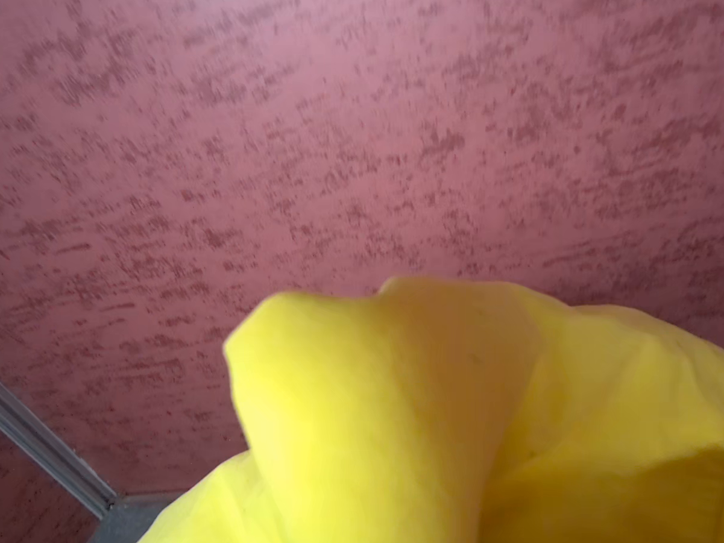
Question: Is the camera more than 600 mm away from the surface at <533, 132>?
Answer: No.

Question: Is the surface at <284, 141> further away from the camera than the surface at <416, 499>?
Answer: Yes.

Question: Tell me the distance from the viewpoint to the surface at <498, 30>.
Answer: About 336 mm.

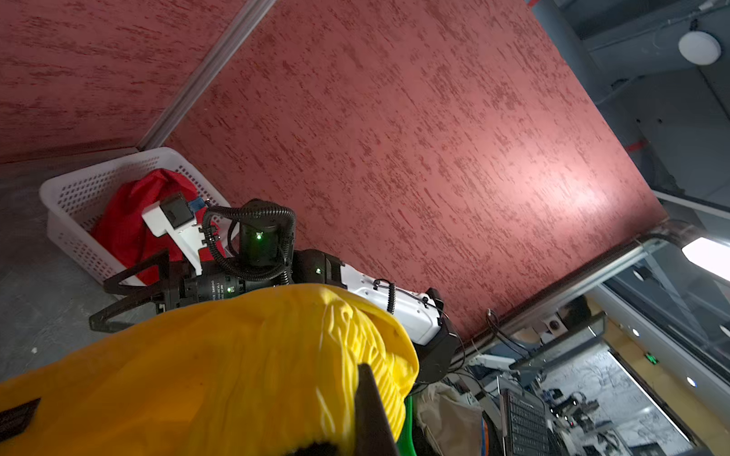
Question: Is the camera more than 400 mm away from the surface at <494, 29>?
Answer: Yes.

Question: Is the surface at <364, 14> further away from the camera than the surface at <63, 216>?
Answer: Yes.

Question: Tell me the distance from the viewpoint to the surface at <37, 258>.
Answer: About 473 mm.

